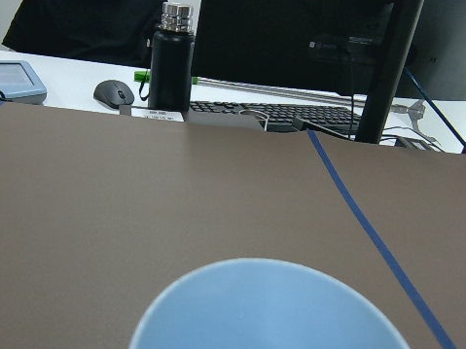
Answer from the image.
Q1. If a tool sweeps the black bottle @ (172,39) leftward in the camera image, does the black bottle @ (172,39) get closer to the monitor @ (292,21)?
A1. no

Q2. Suppose the monitor @ (292,21) stays put and the black bottle @ (172,39) gets nudged away from it. Seen from the camera, does the black bottle @ (172,39) slide left or right?
A2. left

